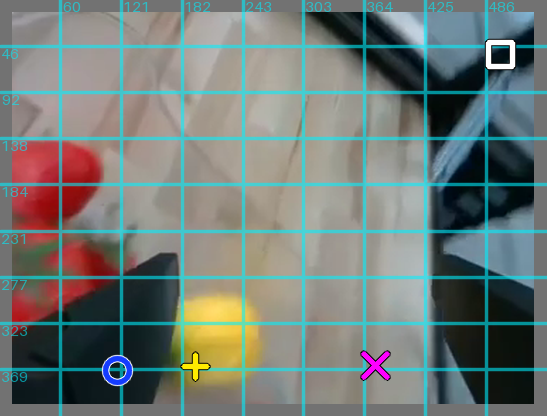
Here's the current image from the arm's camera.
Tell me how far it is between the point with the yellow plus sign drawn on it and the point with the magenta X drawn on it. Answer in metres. They're about 0.179m apart.
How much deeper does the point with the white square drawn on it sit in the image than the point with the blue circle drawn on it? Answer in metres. by 0.458m
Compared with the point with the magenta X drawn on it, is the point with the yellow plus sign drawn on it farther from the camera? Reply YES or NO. NO
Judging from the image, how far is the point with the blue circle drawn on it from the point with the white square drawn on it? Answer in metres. Straight line: 0.580m.
